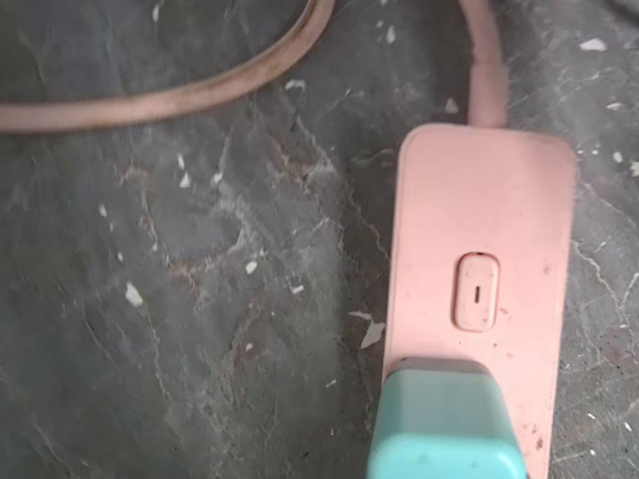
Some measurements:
How far away from the viewer does the surface at (x=93, y=148) sit? 6.5 in
Which is the more distant of the surface at (x=119, y=200) and the pink power strip at (x=484, y=211)? The surface at (x=119, y=200)
What's the depth to the surface at (x=74, y=113)? 6.4 in
What distance separates the surface at (x=392, y=18) from the camera? 5.5 in
Relative to the camera, is the surface at (x=551, y=104) farther off than the surface at (x=507, y=459)? (Y/N) Y
How far away from the viewer does the surface at (x=61, y=6) sit? 6.5 in
